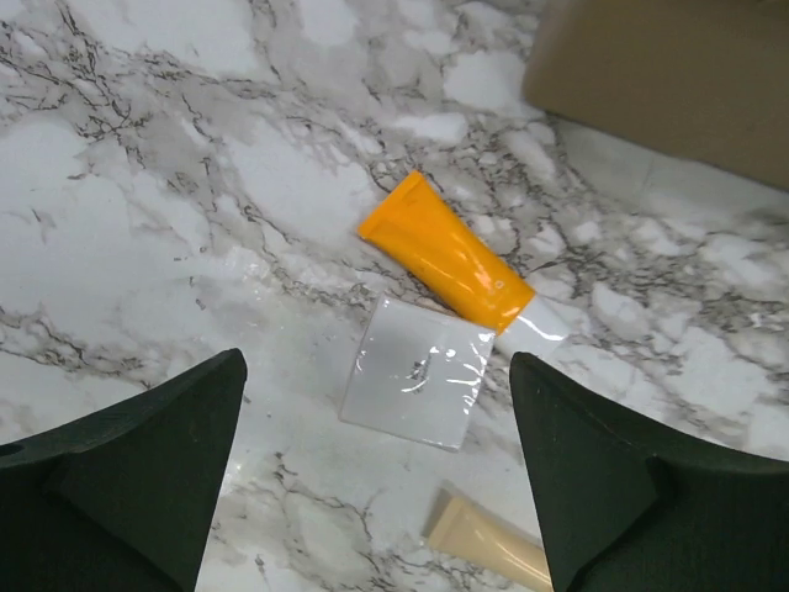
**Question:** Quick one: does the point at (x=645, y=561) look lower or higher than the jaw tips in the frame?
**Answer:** lower

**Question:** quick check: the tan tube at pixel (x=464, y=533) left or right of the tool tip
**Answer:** right

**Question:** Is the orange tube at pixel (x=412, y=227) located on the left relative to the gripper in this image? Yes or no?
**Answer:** no

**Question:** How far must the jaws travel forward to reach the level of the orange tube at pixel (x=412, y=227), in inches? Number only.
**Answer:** 4.2

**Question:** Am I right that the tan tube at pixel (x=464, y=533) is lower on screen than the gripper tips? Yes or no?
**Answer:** yes

